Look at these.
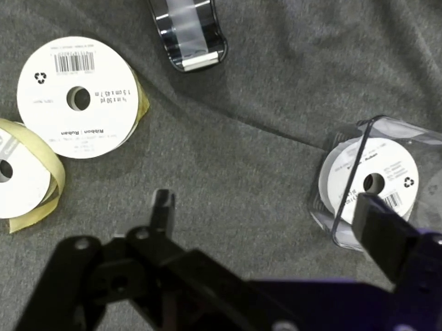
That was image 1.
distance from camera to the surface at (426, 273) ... 9.2 centimetres
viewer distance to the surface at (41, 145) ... 28.0 centimetres
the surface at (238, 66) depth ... 30.8 centimetres
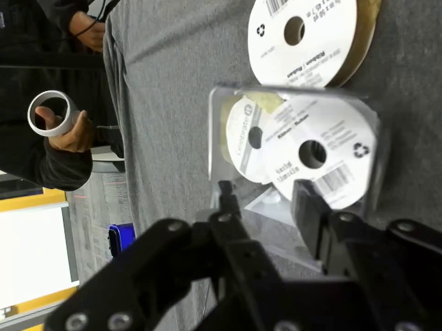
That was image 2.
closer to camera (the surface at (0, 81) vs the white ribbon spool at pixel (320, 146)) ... The white ribbon spool at pixel (320, 146)
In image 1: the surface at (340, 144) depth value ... 31.9 centimetres
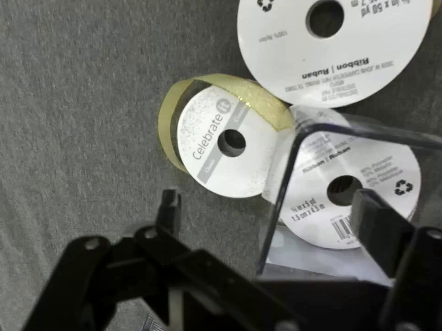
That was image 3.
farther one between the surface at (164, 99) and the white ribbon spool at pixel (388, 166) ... The surface at (164, 99)
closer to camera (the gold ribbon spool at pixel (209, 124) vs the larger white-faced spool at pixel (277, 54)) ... The larger white-faced spool
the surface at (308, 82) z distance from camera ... 21.0 centimetres
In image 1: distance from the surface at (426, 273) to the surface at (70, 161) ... 29.4 centimetres
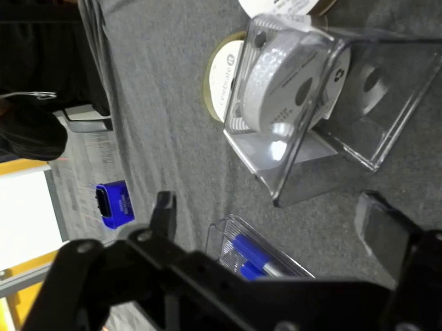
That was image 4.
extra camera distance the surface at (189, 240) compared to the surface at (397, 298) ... 43.6 centimetres
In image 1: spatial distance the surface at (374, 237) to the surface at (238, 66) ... 20.8 centimetres
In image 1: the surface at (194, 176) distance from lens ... 32.2 centimetres
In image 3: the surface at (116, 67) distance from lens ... 27.7 centimetres
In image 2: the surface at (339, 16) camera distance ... 23.0 centimetres
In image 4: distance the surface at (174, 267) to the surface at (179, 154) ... 39.0 centimetres
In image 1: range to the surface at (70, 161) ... 31.0 centimetres
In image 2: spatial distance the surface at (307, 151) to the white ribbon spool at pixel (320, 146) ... 0.9 centimetres
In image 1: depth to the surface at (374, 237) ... 14.7 centimetres
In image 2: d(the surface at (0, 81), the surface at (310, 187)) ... 103.8 centimetres
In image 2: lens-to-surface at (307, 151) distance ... 24.7 centimetres
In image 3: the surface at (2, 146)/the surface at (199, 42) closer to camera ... The surface at (199, 42)
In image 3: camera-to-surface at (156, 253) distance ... 10.5 centimetres
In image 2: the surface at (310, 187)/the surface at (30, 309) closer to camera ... The surface at (310, 187)
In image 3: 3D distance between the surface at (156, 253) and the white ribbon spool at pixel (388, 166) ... 15.4 centimetres
